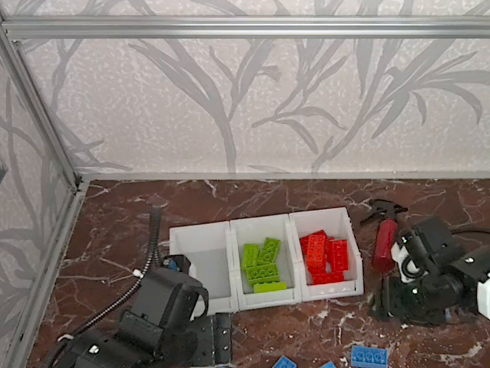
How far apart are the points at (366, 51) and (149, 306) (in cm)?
70.4
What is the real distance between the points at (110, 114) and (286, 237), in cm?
48.7
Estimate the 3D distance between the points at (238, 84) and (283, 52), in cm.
12.0
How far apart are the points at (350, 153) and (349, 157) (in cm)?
1.0
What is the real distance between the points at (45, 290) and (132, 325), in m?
0.61
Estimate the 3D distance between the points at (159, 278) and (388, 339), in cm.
53.9
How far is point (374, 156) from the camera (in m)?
1.23
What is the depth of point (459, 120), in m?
1.16
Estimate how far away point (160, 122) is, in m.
1.15
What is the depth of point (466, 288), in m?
0.63
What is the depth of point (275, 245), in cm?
106.6
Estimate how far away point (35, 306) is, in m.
1.06
